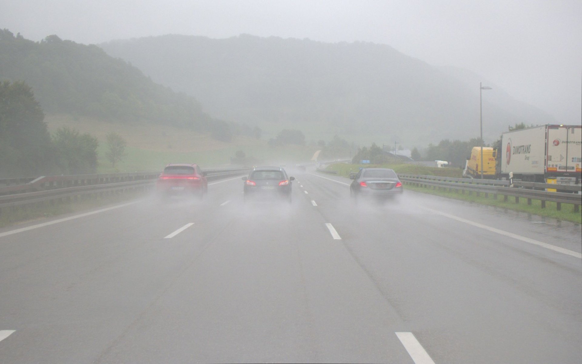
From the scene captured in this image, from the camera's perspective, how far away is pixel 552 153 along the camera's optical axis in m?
61.5

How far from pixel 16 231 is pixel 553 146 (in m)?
44.2

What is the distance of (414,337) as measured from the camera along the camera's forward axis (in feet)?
30.2

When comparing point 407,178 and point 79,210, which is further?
point 407,178

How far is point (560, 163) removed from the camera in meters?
61.3

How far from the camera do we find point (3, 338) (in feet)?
29.6

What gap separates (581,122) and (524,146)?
11.7ft

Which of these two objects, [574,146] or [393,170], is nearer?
[393,170]

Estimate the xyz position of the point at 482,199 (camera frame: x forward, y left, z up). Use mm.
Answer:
(43912, -8191, -878)

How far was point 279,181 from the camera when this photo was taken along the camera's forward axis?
3652cm

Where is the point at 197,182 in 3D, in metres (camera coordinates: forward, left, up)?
(42.30, 3.72, -0.17)

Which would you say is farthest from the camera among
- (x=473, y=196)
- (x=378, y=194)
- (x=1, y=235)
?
(x=473, y=196)

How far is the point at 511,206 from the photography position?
37536 millimetres

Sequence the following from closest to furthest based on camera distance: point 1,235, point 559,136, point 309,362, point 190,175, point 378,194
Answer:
point 309,362, point 1,235, point 378,194, point 190,175, point 559,136

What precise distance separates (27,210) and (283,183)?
34.2 ft

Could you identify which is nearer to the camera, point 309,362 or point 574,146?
point 309,362

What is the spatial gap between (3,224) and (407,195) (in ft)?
57.9

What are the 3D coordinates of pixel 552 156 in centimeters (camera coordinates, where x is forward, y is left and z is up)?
(6147, -1560, 128)

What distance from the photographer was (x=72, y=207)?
3323cm

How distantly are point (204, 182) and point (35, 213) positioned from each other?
549 inches

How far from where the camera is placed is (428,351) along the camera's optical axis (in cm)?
861

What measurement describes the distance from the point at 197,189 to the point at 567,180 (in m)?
27.8

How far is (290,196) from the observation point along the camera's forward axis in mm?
36407
